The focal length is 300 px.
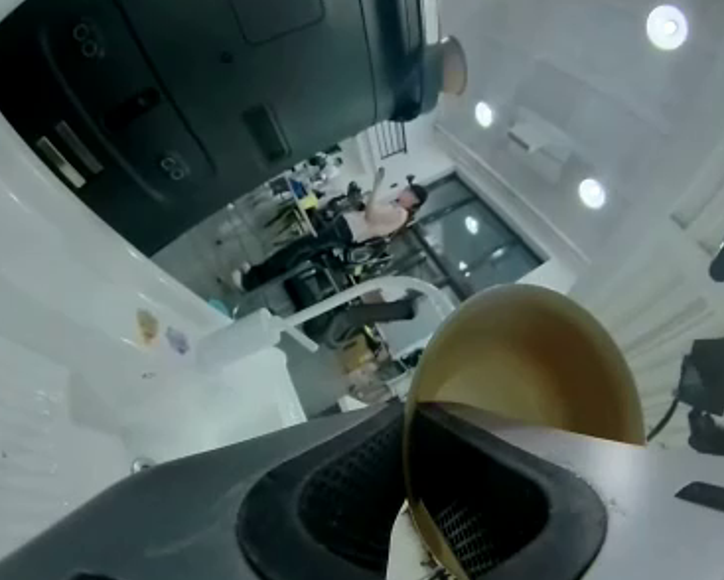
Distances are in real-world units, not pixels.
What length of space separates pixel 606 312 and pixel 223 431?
2.882 meters

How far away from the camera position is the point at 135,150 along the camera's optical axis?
1.233 ft

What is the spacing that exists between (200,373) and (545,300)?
439 mm

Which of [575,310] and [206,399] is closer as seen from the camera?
[575,310]

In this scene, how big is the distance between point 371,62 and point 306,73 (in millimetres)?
113

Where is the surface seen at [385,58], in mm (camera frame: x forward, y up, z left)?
(417, 388, -30)

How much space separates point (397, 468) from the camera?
0.336 feet

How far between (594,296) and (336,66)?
2.726m

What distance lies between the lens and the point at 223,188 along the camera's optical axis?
1.670ft

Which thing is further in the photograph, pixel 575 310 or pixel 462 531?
pixel 575 310

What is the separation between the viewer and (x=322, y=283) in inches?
66.76

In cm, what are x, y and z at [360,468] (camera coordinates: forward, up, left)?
(8.4, -5.3, 0.2)

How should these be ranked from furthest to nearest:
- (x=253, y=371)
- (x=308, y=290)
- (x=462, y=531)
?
(x=308, y=290) > (x=253, y=371) > (x=462, y=531)

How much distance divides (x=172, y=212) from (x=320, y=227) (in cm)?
130.2

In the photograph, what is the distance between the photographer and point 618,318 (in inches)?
82.01

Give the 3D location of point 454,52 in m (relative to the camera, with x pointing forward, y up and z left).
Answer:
(0.398, 0.401, -0.147)

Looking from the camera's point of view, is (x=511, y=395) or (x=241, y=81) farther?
(x=241, y=81)

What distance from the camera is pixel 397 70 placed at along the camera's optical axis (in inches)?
17.36

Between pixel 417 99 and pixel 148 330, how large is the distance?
1.795ft

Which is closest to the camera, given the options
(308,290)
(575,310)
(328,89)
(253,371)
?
(575,310)

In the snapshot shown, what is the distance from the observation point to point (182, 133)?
0.390 metres

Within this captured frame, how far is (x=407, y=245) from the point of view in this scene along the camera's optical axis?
5449 millimetres

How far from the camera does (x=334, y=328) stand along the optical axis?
158.6 centimetres
